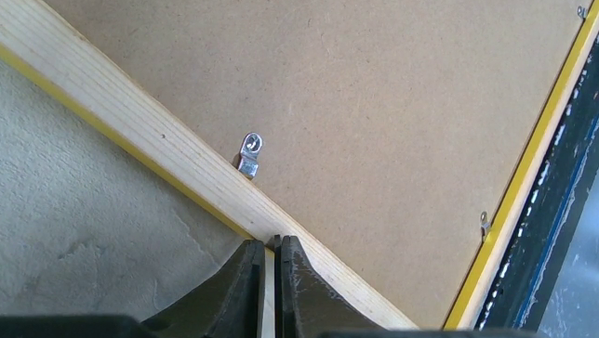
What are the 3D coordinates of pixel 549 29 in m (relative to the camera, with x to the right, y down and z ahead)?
(0.185, -0.103, 0.299)

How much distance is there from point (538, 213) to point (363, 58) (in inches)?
10.69

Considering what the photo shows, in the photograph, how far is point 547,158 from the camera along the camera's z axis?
357mm

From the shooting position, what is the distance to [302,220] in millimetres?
168

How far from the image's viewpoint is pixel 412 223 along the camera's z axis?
219 millimetres

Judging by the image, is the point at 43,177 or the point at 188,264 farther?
the point at 188,264

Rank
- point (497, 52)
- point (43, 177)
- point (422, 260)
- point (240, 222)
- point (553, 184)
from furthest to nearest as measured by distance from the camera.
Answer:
point (553, 184) → point (497, 52) → point (422, 260) → point (240, 222) → point (43, 177)

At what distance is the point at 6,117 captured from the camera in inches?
4.19

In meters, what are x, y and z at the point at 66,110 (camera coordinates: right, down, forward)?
(-0.068, -0.017, 0.115)

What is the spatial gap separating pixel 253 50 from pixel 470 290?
0.21m

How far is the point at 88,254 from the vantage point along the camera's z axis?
0.407ft

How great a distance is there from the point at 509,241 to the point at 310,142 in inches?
9.91

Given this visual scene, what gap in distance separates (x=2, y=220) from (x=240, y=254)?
67 mm

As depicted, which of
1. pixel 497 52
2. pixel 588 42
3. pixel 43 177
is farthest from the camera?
pixel 588 42

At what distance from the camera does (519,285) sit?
34.8 centimetres

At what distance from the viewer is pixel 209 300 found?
84 millimetres

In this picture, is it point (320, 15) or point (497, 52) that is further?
point (497, 52)

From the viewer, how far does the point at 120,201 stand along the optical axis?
0.13m

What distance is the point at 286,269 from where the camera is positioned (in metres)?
0.11

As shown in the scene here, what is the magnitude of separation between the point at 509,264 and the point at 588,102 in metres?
0.19

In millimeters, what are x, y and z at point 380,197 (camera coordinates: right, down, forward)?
(40, 14, 199)

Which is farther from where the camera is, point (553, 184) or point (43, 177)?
point (553, 184)

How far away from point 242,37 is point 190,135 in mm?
42
